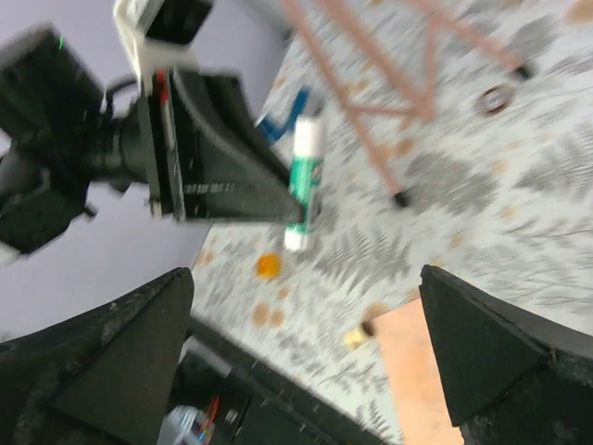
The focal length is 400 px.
From where the picture was taken, point (384,267) is about 498 millimeters away.
The depth gap between point (161,411) and the farther point (82,38) is 609 millimeters.
In camera coordinates, point (472,422) has a depth of 102 millimeters.
